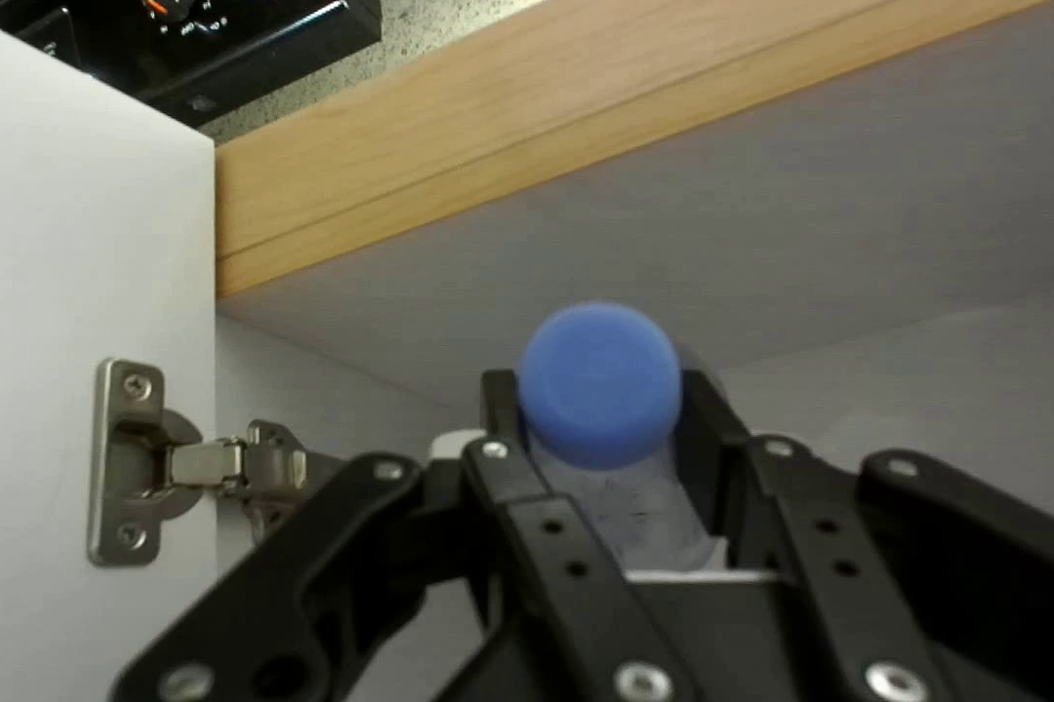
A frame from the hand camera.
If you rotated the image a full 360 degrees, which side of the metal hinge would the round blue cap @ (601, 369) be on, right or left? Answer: Right.
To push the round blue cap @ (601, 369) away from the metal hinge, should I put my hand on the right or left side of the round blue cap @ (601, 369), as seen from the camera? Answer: Left.
